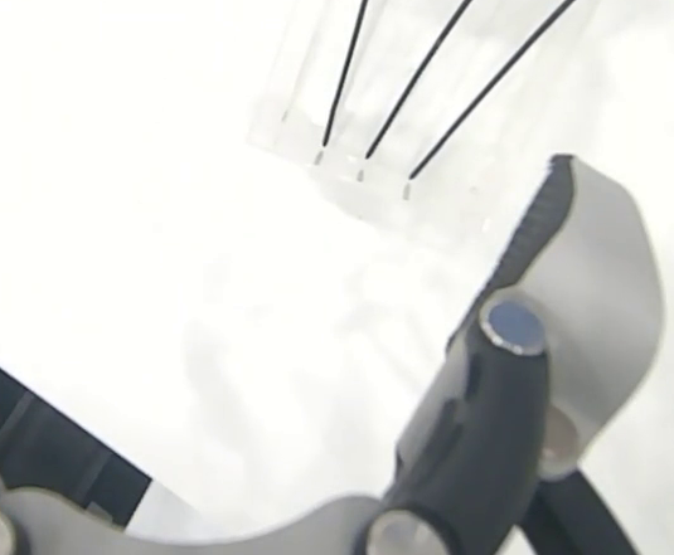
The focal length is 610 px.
For the spot at x=195, y=375 and the spot at x=199, y=28, whose distance to the camera is larger? spot at x=195, y=375
checking depth order, the spot at x=58, y=347 or the spot at x=95, y=91 nearer the camera? spot at x=95, y=91
Distance from the spot at x=58, y=347 to the spot at x=95, y=91? I need it in centimetres. Number only. 14.8
Is the separation between the spot at x=214, y=281 and the camera under 50 cm? Return a boolean. True
